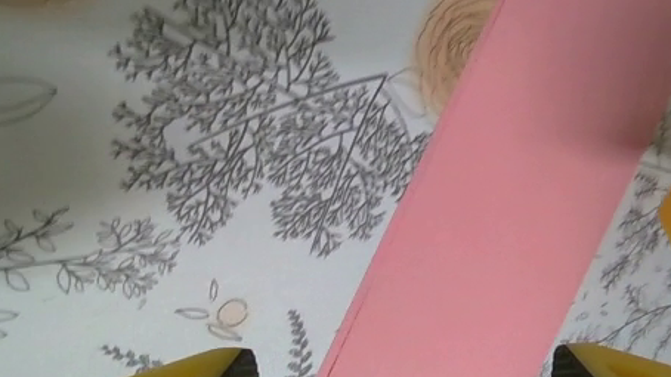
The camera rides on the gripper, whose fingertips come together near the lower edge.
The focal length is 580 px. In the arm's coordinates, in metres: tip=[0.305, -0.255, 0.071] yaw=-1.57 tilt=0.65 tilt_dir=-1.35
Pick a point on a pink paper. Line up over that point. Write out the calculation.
Pink paper: pixel (547, 123)
Where the gripper would land: (263, 248)
Gap right in the picture ≈ 0.096 m
Gap up in the picture ≈ 0.014 m
Picture right, in the arm's axes = (cos(yaw), sin(yaw)) = (cos(-1.57), sin(-1.57)) = (0.001, -1.000)
Picture up, in the arm's axes = (-sin(yaw), cos(yaw)) = (1.000, 0.001)
Move = gap right × picture right + gap up × picture up = 0.096 × (0.001, -1.000) + 0.014 × (1.000, 0.001) = (0.014, -0.096) m
Target = tip + move = (0.305, -0.255) + (0.014, -0.096) = (0.319, -0.351) m
Length of the move = √(0.014² + (-0.096)²) = 0.097 m
Lined up already (within 0.02 m)? 0.097 ≥ 0.02, so no
